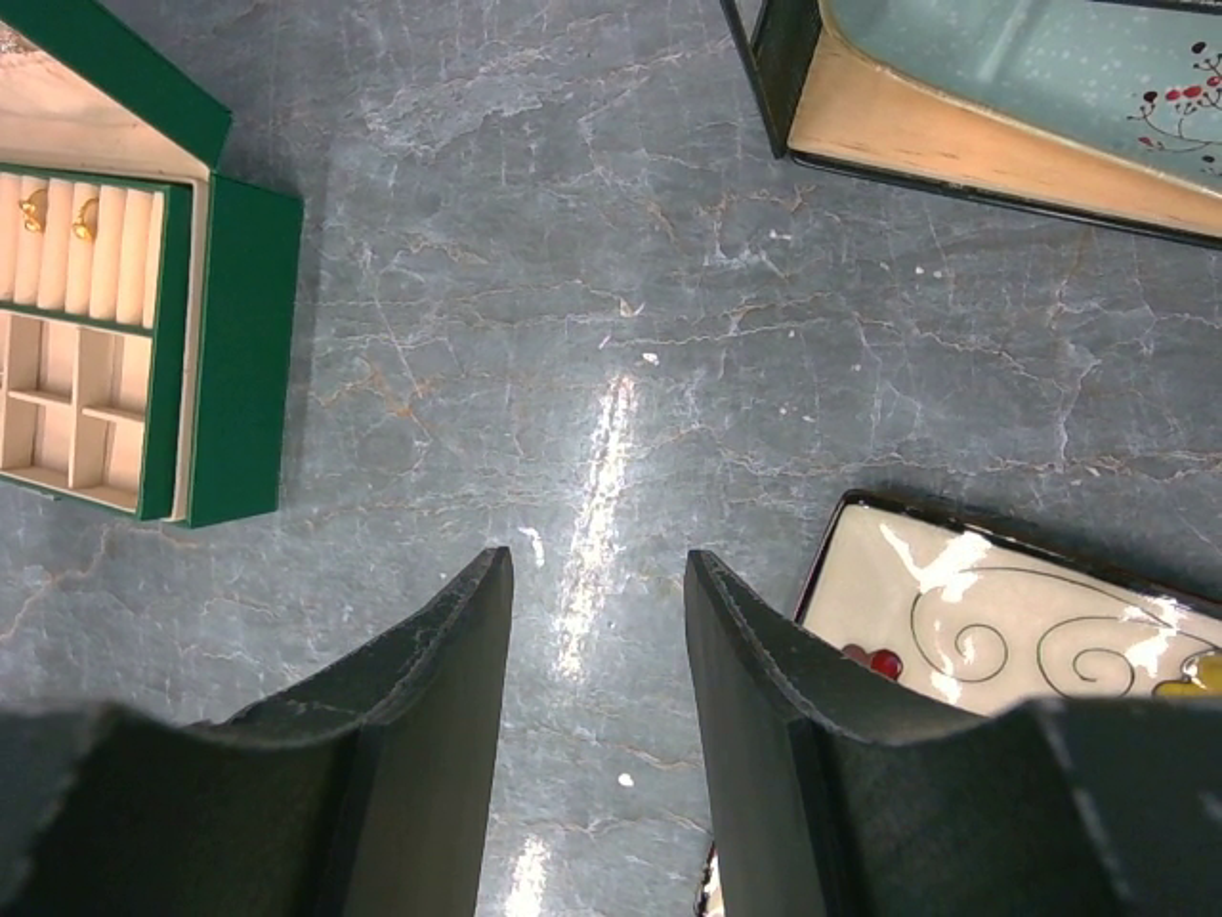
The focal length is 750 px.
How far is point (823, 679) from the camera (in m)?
0.08
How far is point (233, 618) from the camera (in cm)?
43.9
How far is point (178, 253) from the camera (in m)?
0.34
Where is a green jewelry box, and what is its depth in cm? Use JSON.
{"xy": [149, 266], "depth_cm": 36.1}
